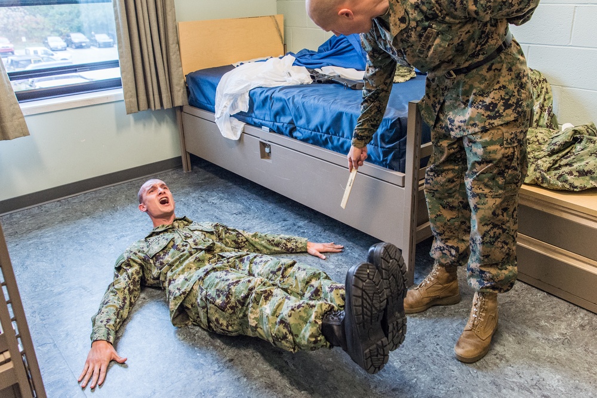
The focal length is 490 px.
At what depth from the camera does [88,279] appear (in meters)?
2.06

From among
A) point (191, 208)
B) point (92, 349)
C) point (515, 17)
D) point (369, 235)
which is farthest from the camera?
point (191, 208)

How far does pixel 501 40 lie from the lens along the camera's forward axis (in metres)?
1.33

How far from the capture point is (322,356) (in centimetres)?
153

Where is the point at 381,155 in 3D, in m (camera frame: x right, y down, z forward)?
(0.32, -0.17, 1.88)

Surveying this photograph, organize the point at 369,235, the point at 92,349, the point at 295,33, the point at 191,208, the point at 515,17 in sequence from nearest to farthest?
the point at 515,17
the point at 92,349
the point at 369,235
the point at 191,208
the point at 295,33

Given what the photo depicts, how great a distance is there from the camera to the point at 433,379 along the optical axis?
4.71ft

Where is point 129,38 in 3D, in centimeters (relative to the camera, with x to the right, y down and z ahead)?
(-100, -95, 288)

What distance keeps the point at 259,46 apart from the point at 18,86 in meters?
1.56

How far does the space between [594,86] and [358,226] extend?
1.22m

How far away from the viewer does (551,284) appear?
1.81m

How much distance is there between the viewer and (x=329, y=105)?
2121 mm

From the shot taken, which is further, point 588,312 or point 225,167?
point 225,167

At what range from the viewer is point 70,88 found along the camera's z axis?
2967 mm

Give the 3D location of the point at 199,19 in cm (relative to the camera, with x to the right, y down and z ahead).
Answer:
(-67, -121, 329)

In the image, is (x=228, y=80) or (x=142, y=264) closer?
(x=142, y=264)

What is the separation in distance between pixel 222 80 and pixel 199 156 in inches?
25.5

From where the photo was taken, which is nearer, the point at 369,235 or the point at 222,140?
the point at 369,235

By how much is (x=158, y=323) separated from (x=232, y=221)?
2.82 feet

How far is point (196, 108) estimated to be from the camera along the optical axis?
10.2ft

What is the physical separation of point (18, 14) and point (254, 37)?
1.46 m

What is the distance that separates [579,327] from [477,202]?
0.62 meters

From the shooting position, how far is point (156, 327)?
1.73 meters
